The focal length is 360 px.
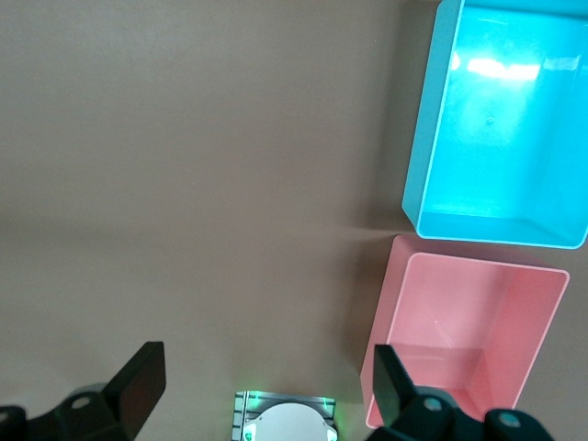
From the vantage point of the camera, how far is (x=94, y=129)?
49.6cm

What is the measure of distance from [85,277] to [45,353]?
173mm

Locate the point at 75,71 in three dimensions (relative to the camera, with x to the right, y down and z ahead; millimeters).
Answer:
(-296, -202, 472)

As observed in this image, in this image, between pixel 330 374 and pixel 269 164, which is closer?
pixel 269 164

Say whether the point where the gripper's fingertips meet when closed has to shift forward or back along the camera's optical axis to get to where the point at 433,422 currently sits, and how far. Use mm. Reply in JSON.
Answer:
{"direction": "back", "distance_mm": 68}

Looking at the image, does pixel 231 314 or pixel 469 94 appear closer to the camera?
pixel 469 94

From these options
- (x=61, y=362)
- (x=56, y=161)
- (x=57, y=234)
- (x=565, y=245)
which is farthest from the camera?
(x=61, y=362)

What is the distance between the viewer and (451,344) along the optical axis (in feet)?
2.06

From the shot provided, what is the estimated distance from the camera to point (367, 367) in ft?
1.99

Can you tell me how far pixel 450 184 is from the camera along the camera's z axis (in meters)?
0.54

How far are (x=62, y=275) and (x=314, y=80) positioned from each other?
0.49m

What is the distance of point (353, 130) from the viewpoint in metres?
0.51

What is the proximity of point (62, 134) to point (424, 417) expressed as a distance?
568 mm

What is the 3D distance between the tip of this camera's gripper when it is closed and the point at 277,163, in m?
0.39

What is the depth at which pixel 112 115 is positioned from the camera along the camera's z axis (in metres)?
0.49

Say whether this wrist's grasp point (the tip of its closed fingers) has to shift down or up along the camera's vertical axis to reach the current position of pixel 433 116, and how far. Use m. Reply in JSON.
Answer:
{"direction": "up", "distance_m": 0.193}

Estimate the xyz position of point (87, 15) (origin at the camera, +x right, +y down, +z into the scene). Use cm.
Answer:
(-26.8, -26.6, 45.3)

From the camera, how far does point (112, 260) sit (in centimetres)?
55.8

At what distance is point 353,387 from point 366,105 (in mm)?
492

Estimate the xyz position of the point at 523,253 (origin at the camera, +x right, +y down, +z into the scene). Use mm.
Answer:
(362, 50, 563)

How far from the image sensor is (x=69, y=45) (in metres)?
0.46

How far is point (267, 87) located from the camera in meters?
0.49

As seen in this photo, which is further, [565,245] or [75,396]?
[565,245]

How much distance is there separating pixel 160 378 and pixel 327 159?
0.42 metres

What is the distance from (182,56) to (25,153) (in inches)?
10.53

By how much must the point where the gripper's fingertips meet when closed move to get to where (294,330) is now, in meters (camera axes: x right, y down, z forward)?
(0.008, 0.126, 0.445)

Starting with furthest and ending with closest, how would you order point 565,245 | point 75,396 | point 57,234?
point 57,234, point 565,245, point 75,396
